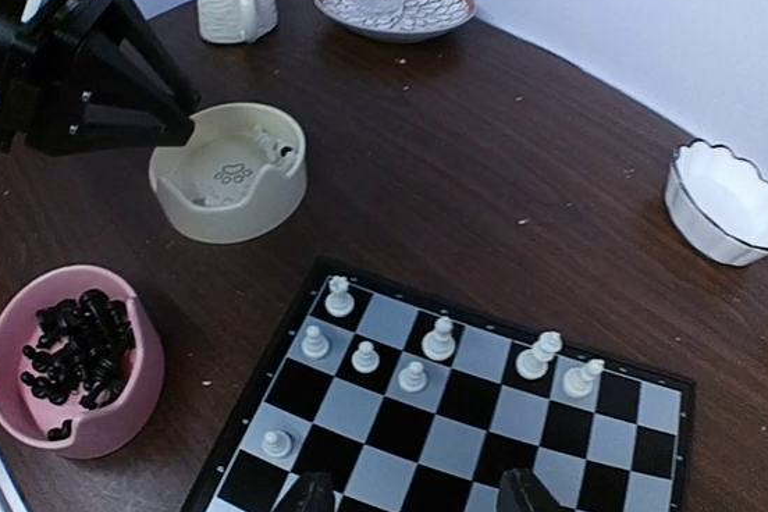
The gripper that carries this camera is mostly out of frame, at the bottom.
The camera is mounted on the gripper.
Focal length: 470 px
Question: How far is the pink bowl at (100, 430) in front of your fingers, counting only the gripper's forward direction?
Answer: About 0.087 m, forward only.

Question: Horizontal alignment with the pink bowl at (100, 430) requires moving which way, left or right?
Answer: Hmm, left.

